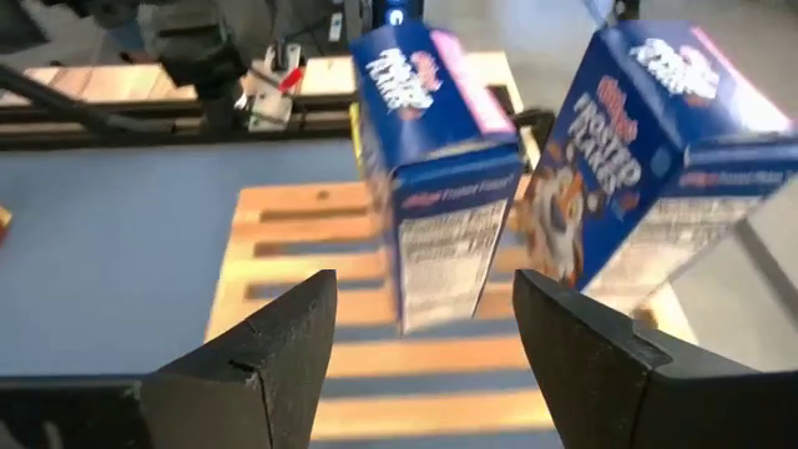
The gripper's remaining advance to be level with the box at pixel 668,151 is 2.6 centimeters.
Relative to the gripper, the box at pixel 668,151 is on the right.
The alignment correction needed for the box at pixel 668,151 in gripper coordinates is 7.2 centimeters to the right and 3.3 centimeters up.
